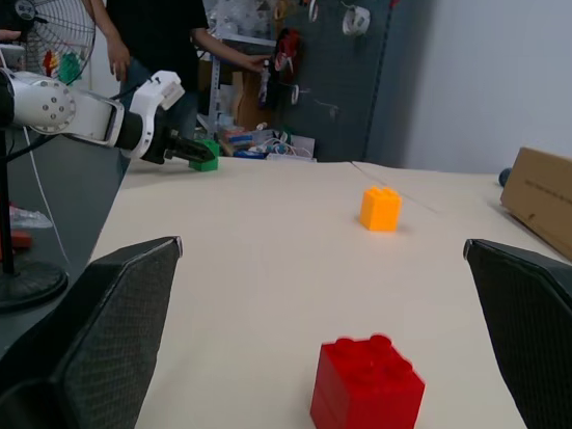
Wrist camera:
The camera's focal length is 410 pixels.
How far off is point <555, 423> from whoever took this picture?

~6.5 cm

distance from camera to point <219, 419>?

~17.2 cm

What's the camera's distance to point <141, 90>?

~50.9 cm

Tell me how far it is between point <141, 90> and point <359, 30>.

~86.0 cm

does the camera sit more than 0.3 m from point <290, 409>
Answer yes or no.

no

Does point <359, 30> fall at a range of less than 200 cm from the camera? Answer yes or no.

yes

